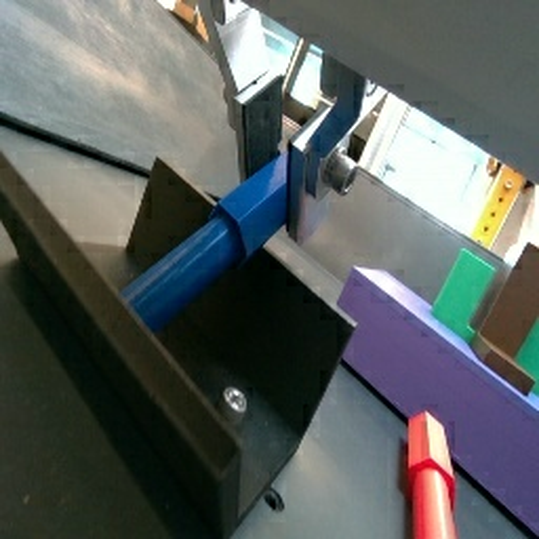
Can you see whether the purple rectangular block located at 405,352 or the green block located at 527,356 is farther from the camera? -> The green block
